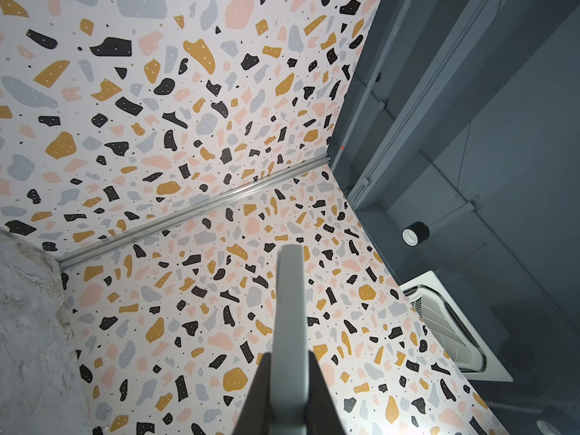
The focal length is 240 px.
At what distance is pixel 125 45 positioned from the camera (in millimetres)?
406

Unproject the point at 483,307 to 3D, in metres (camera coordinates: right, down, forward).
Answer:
(1.699, 0.742, 2.153)

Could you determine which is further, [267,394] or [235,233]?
[235,233]

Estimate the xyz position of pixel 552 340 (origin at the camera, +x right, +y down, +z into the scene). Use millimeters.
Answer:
(2356, 1035, 2198)

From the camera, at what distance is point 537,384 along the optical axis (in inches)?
80.04

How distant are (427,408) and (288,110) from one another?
0.92 metres

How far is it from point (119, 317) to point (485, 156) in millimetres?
2814

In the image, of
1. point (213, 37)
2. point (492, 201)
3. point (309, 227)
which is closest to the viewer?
point (213, 37)

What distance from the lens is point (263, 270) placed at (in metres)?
0.81

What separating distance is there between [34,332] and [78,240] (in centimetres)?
26.9

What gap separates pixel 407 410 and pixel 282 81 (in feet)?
3.04

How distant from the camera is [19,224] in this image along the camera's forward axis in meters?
0.53

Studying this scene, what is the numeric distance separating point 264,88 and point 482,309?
254.3cm

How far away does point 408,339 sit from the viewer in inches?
31.75

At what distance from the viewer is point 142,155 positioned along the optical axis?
574 mm

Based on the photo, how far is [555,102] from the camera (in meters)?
1.78

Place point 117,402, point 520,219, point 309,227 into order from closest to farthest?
point 117,402
point 309,227
point 520,219

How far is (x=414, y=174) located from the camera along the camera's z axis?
2.88m

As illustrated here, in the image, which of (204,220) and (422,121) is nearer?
(204,220)

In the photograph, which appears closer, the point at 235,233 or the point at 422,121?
the point at 235,233

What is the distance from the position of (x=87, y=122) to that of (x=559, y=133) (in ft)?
8.82

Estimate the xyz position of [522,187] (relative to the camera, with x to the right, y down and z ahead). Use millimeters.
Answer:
(1910, -230, 2072)

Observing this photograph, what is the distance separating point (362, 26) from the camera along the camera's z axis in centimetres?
64.1
